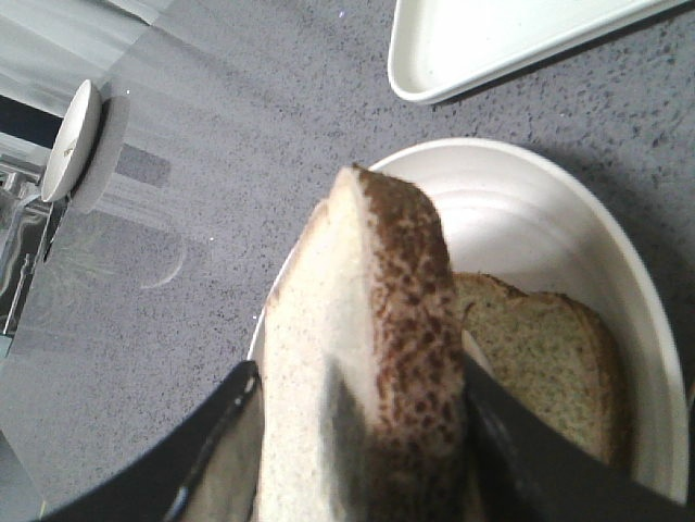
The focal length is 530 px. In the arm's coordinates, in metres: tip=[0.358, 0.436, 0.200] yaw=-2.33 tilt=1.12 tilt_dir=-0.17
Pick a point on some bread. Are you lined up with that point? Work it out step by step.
Bread: at (548, 348)
Where the gripper would land if lowered straight down: (357, 395)
Gap right in the image ≈ 0.010 m
Gap up in the image ≈ 0.021 m
Image right, in the arm's axes = (cos(yaw), sin(yaw)) = (cos(-2.33), sin(-2.33)) = (-0.688, -0.725)
Image up, in the arm's axes = (-sin(yaw), cos(yaw)) = (0.725, -0.688)
Move = gap right · image right + gap up · image up = 0.010 · (-0.688, -0.725) + 0.021 · (0.725, -0.688) = (0.008, -0.022) m
New position = tip + move = (0.358, 0.436) + (0.008, -0.022) = (0.366, 0.414) m
Length of the move = √(0.008² + (-0.022)²) = 0.023 m
Lined up (within 0.02 m)? 0.023 ≥ 0.02, so no
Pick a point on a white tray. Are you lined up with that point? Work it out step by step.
White tray: at (452, 46)
Where the gripper would land if lowered straight down: (357, 395)
Gap right in the image ≈ -0.019 m, after correcting for the viewing angle (in raw pixels, the point is right of the landing spot)
Gap up in the image ≈ 0.183 m
Image right, in the arm's axes = (cos(yaw), sin(yaw)) = (cos(-2.33), sin(-2.33)) = (-0.688, -0.725)
Image up, in the arm's axes = (-sin(yaw), cos(yaw)) = (0.725, -0.688)
Move = gap right · image right + gap up · image up = -0.019 · (-0.688, -0.725) + 0.183 · (0.725, -0.688) = (0.146, -0.112) m
New position = tip + move = (0.358, 0.436) + (0.146, -0.112) = (0.504, 0.324) m
Length of the move = √(0.146² + (-0.112)²) = 0.184 m
Lined up (within 0.02 m)? 0.184 ≥ 0.02, so no
